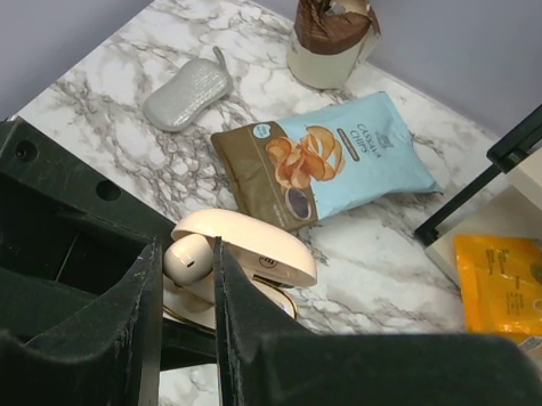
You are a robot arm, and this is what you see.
**Question:** Between the light blue chip bag near (298, 169) and the cream charging case near (277, 262), which is at greater depth?
**Answer:** the light blue chip bag

**Question:** The length of the light blue chip bag near (298, 169) is what? Use cm. A rough figure will do.
**Answer:** around 28 centimetres

